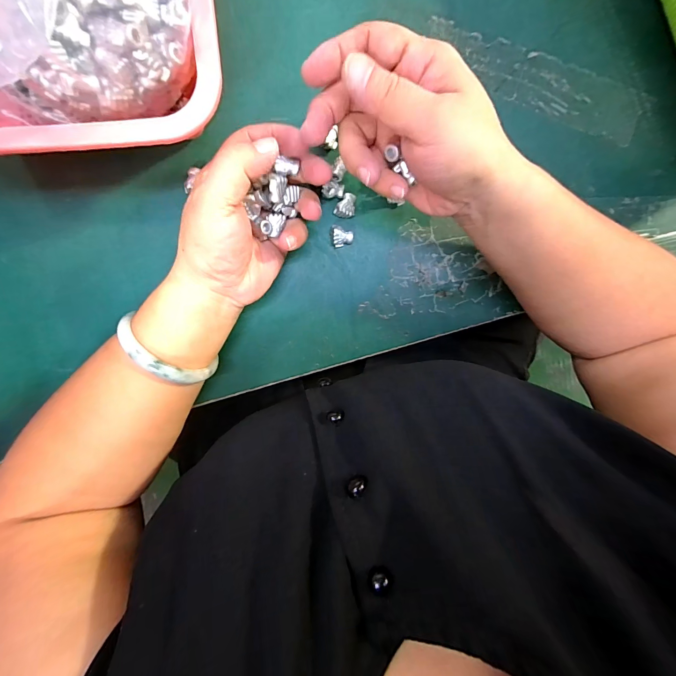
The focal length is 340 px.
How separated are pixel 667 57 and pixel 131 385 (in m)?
0.48

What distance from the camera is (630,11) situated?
10.46 inches

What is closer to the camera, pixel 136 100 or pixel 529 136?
pixel 136 100

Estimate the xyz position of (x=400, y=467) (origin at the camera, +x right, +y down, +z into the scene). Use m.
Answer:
(0.032, 0.067, 0.175)

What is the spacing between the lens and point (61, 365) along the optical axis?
0.887 ft

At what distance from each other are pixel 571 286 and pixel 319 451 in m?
0.20

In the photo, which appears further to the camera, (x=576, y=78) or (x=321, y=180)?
(x=576, y=78)

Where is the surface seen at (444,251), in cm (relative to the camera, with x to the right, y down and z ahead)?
(9.0, -7.3, 28.6)

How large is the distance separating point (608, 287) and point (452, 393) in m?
0.13

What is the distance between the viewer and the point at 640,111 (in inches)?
11.19

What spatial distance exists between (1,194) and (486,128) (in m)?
0.35

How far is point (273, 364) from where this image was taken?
28.4 centimetres

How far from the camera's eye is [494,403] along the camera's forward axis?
0.21 metres

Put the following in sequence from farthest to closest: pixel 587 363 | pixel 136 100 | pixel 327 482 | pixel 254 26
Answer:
pixel 587 363 > pixel 254 26 > pixel 136 100 > pixel 327 482

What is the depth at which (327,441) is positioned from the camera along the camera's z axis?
0.20m

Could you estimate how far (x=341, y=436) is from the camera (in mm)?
197

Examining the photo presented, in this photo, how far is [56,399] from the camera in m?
0.22

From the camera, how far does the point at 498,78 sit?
27.0 centimetres

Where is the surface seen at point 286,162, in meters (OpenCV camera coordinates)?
(-0.033, -0.113, 0.218)

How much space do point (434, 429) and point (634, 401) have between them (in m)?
0.14

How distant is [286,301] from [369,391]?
0.346 feet

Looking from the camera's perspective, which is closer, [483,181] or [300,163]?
[483,181]

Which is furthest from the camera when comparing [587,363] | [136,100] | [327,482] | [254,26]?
[587,363]
